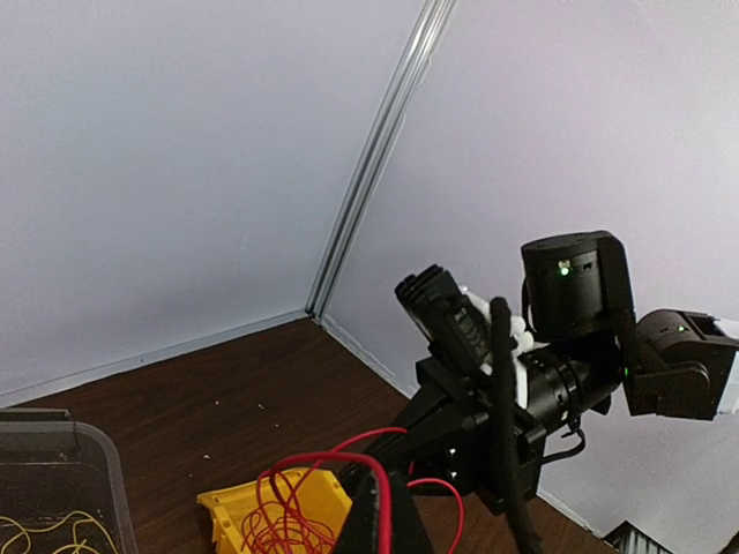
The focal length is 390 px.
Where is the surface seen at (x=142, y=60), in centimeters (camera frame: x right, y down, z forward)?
(-23.0, -22.1, 28.5)

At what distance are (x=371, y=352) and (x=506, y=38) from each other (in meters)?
0.590

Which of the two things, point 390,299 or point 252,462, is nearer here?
point 252,462

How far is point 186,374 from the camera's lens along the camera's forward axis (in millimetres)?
472

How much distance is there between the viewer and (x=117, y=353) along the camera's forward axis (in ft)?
1.449

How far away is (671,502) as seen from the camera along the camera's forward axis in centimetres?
44.2

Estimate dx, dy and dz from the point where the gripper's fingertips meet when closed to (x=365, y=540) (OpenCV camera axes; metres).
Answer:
(-0.004, -0.006, -0.031)

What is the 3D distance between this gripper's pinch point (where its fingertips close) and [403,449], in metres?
0.112

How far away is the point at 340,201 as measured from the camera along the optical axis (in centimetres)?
66.3

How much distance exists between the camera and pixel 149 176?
0.365 meters

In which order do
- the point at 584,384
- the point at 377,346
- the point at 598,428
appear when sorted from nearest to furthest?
the point at 584,384 < the point at 598,428 < the point at 377,346

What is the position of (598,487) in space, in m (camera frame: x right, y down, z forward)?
(0.360, 0.327, 0.512)

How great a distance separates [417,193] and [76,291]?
51.2cm

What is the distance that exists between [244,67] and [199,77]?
0.058 meters

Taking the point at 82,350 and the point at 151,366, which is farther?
the point at 151,366

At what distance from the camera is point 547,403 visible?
21.6 cm

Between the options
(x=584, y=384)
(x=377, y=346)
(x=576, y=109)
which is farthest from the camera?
(x=377, y=346)

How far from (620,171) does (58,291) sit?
713mm

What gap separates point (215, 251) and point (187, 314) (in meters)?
0.105

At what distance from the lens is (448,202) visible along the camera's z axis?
59.2cm

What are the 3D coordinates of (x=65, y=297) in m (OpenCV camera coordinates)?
(-0.356, 0.010, 0.342)

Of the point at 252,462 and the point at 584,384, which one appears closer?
the point at 584,384

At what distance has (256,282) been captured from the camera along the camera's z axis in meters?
0.607

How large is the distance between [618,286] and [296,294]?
58.4cm

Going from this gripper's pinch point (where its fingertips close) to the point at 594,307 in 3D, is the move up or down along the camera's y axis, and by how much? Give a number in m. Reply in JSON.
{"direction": "up", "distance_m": 0.041}

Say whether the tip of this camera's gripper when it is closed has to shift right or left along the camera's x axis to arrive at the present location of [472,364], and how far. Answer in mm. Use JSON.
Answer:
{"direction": "right", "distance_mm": 44}

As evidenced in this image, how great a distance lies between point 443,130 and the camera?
1.885ft
